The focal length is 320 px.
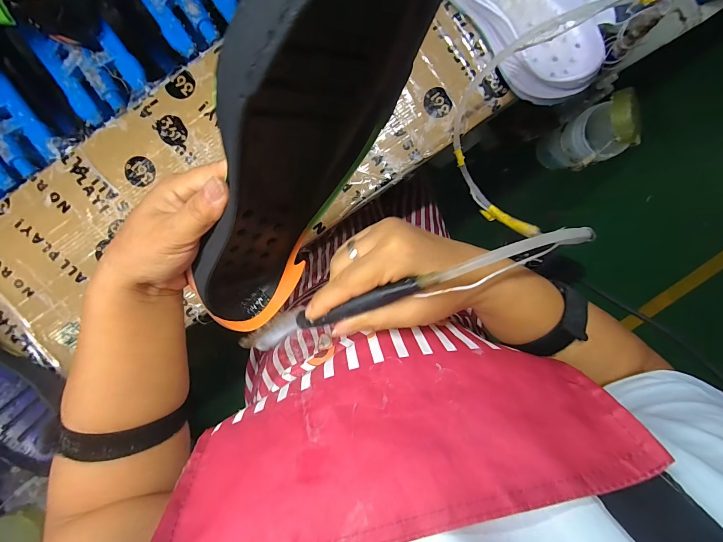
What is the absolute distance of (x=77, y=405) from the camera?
0.224m

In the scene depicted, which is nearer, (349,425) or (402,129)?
(349,425)

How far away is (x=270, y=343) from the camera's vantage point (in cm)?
24.6

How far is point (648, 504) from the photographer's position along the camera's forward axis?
14.1 cm

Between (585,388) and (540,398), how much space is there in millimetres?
34

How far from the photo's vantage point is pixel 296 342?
34.9 cm

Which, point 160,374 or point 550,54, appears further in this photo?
point 550,54

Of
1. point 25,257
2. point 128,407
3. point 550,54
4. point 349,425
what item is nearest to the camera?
point 349,425

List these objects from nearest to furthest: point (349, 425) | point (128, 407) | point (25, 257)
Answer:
point (349, 425) → point (128, 407) → point (25, 257)

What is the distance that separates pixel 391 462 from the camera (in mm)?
156

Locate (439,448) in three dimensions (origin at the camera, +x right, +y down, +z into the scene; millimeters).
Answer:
(38, 88, 158)

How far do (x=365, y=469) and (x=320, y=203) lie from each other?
182 mm

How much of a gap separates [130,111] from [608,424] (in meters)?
0.510

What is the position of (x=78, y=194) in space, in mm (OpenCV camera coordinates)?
(-332, -91, 376)

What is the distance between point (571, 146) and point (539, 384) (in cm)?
42.5

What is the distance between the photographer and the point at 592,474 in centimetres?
15.0

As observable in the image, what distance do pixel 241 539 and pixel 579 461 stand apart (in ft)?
0.528

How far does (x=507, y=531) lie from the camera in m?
0.141

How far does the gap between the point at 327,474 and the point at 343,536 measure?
0.025 metres

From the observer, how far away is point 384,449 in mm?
161

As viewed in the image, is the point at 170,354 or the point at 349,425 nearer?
the point at 349,425

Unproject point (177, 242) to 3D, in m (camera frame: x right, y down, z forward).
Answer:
(-0.116, -0.018, 0.201)

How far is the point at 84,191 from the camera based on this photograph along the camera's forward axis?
0.374 m
